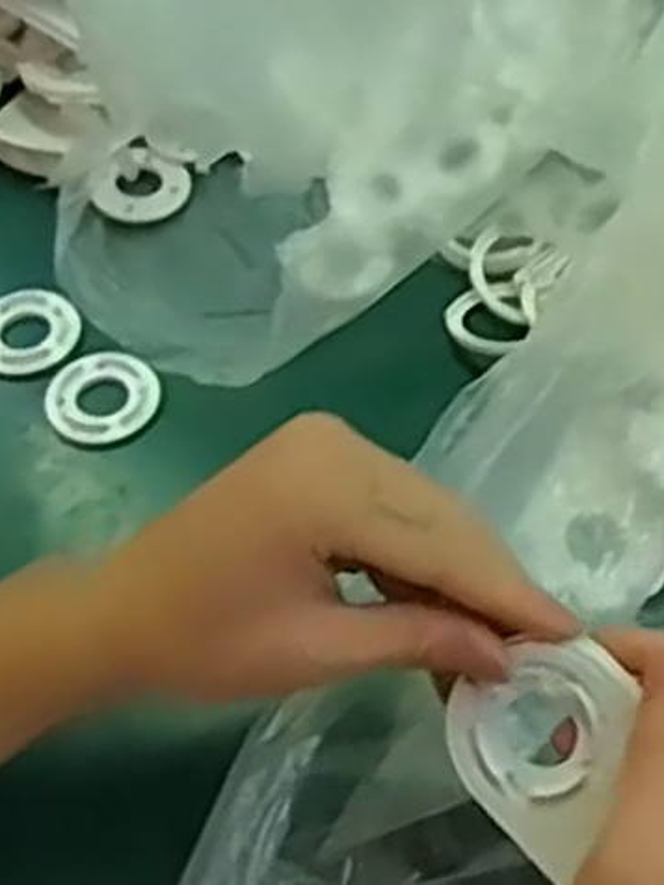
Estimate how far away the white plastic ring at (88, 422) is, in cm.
51.4
